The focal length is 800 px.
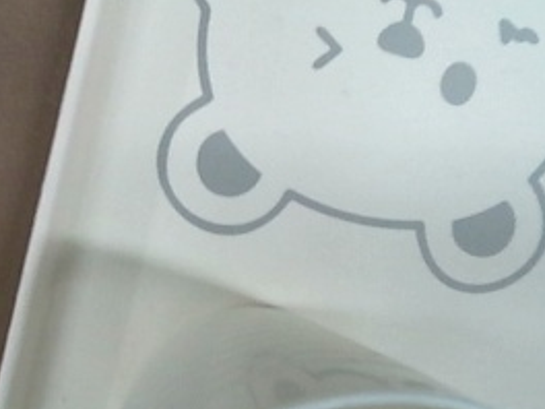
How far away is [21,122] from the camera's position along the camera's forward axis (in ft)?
0.575

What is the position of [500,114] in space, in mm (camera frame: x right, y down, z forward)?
(52, -21, 192)

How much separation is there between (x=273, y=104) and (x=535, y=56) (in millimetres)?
61

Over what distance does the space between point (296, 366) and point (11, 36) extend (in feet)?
0.312

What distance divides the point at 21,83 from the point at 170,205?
0.043m

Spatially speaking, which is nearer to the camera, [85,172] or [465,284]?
[85,172]

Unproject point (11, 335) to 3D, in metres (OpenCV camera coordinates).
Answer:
(-0.057, 0.029, 0.170)

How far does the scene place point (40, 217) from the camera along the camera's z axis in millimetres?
168

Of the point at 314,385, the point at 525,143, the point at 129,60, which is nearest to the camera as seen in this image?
the point at 314,385

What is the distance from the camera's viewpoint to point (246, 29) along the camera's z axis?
0.178 metres

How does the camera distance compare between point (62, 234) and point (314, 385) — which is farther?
point (62, 234)

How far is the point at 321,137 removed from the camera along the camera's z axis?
0.607 ft

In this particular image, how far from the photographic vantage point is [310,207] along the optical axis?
7.35 inches

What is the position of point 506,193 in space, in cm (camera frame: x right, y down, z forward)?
(5.4, -0.3, 19.5)

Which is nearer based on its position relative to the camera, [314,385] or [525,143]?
[314,385]

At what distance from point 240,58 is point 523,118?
6.7 centimetres

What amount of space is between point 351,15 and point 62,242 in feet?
0.270

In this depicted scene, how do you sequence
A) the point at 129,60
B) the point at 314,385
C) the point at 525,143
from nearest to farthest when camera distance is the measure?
the point at 314,385 → the point at 129,60 → the point at 525,143

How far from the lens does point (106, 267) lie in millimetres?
179

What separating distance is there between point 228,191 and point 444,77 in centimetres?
5.6

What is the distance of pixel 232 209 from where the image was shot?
0.183 meters

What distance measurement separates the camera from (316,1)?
0.180m

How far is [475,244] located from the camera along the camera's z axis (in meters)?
0.196
